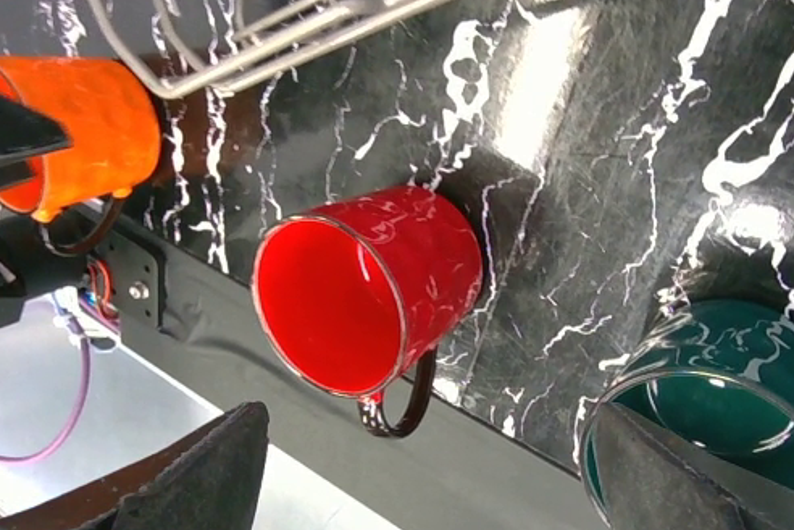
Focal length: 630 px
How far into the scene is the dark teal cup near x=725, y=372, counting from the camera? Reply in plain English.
211 mm.

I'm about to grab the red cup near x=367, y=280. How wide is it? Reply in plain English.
It's about 95 mm across.

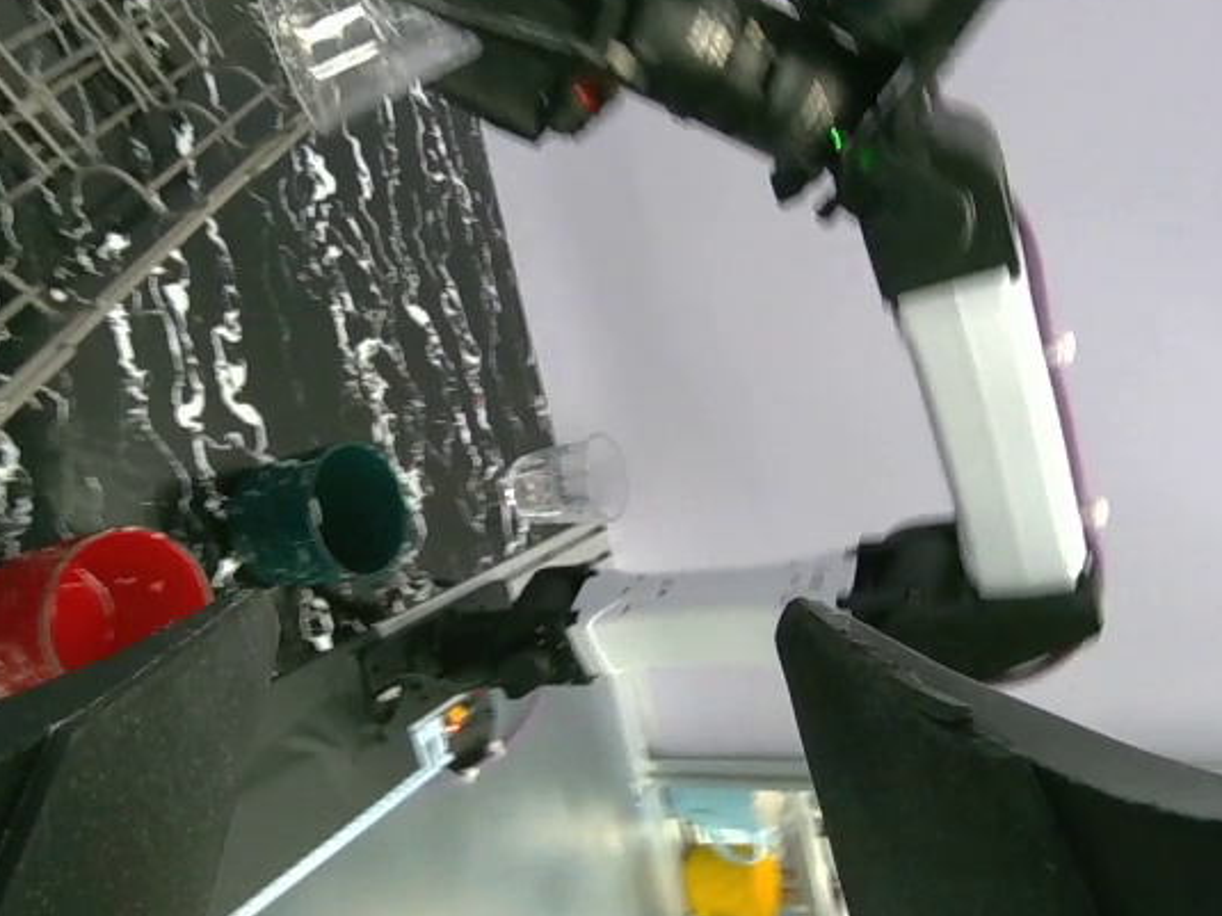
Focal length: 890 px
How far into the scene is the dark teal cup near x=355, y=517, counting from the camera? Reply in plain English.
609 mm.

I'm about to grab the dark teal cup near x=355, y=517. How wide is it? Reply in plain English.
It's about 113 mm across.

